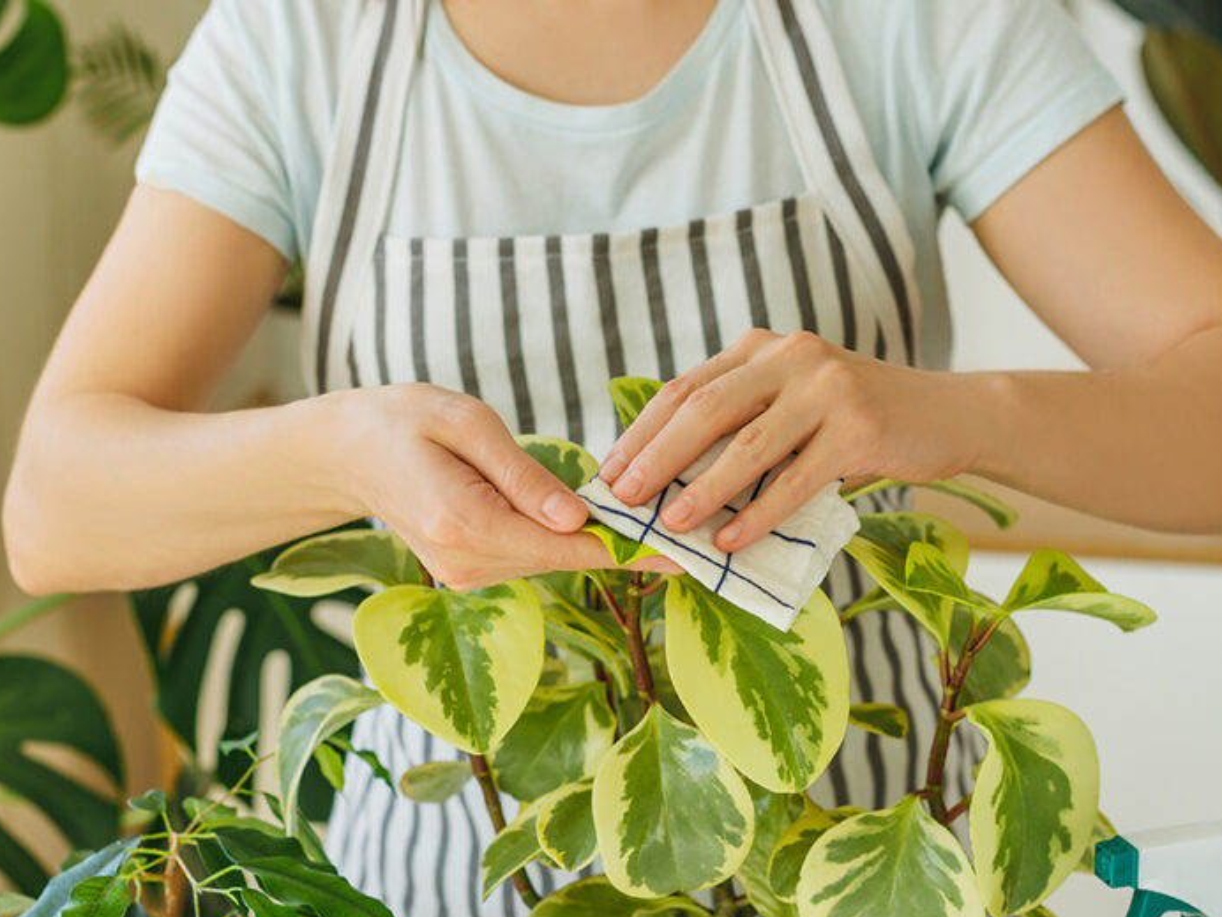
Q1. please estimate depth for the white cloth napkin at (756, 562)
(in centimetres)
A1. 108.1 centimetres

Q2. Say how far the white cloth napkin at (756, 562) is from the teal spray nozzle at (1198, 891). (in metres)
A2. 0.233 metres

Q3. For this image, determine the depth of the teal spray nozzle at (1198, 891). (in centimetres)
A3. 109.3 centimetres

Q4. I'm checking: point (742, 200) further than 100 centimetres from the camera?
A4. Yes

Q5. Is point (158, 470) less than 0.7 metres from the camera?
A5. No

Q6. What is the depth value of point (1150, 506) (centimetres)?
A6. 134.9 centimetres

